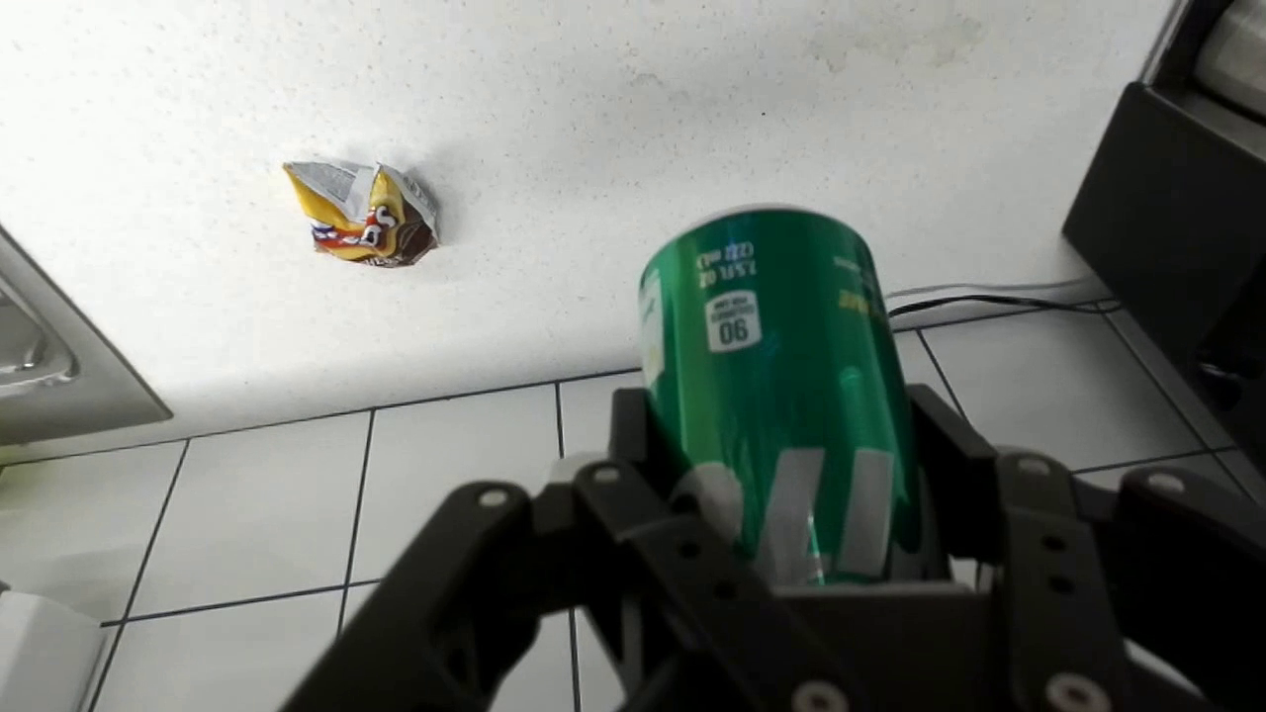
Edge to edge, the snack bag spans 9.7 cm.
In the depth comparison of the green soda can and the snack bag, the closer one is the green soda can.
